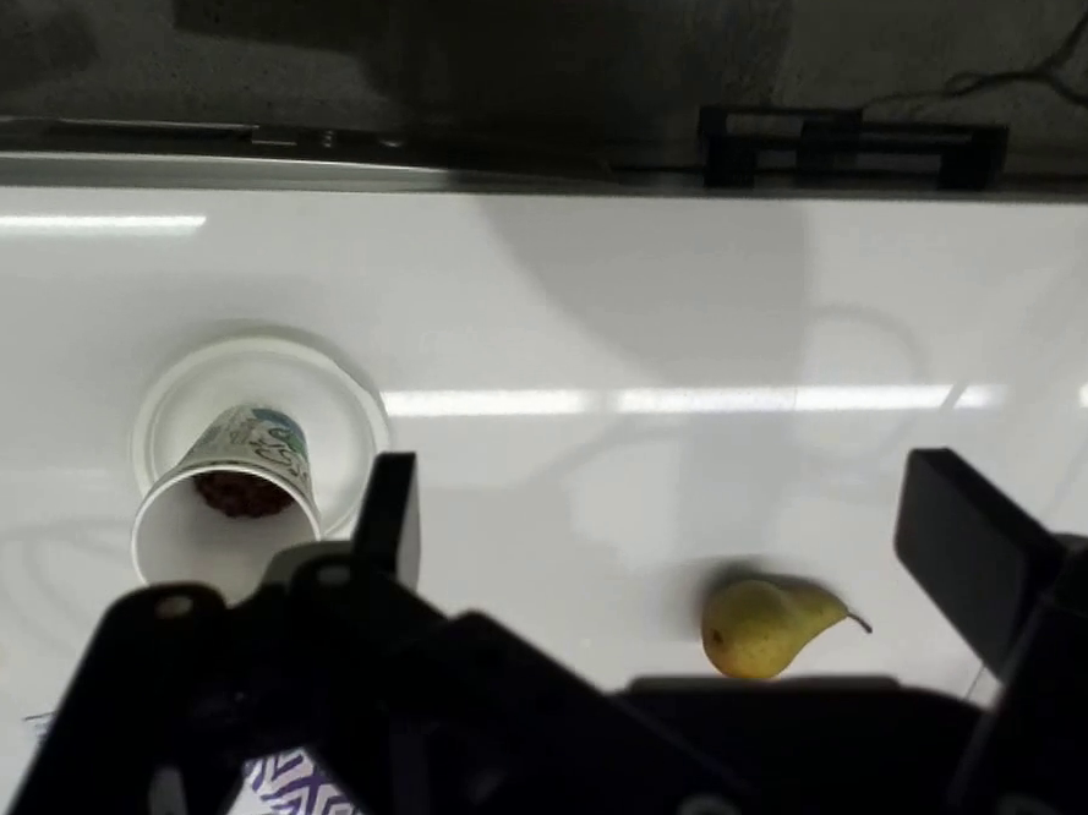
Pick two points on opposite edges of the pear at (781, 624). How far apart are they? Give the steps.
Physical size ≈ 5.3 cm
Endpoints: (761, 579), (795, 655)
Apparent size = √((795 - 761)² + (655 - 579)²) = 83 px
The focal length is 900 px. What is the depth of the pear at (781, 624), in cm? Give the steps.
Distance = focal length · physical size / apparent size = 900 · 5.3 / 83 = 57.5 cm
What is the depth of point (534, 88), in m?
1.366
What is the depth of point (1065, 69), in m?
1.478
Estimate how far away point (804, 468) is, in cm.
59.6
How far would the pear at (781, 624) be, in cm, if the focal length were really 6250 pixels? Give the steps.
Distance = focal length · physical size / apparent size = 6250 · 5.3 / 83 = 399.1 cm
